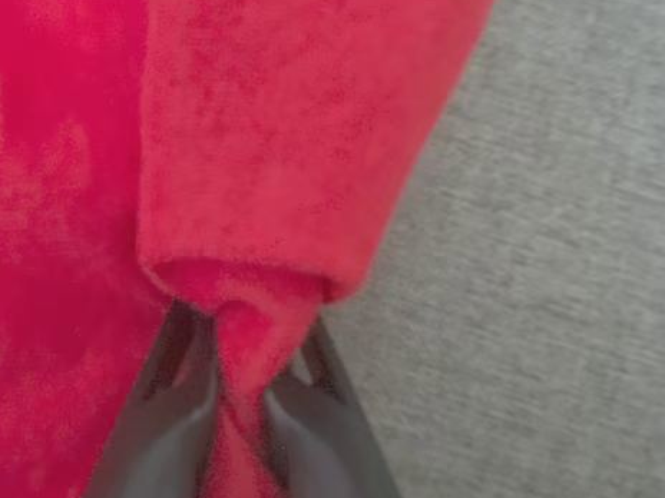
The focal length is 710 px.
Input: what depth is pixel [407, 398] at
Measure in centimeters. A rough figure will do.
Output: ~11 cm
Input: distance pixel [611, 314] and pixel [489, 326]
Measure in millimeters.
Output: ~20 mm
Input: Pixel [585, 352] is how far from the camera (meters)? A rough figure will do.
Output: ~0.12 m
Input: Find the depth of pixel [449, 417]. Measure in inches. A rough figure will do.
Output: ~4 in
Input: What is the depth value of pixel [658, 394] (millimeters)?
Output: ~116 mm
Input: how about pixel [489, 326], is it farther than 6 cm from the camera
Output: yes
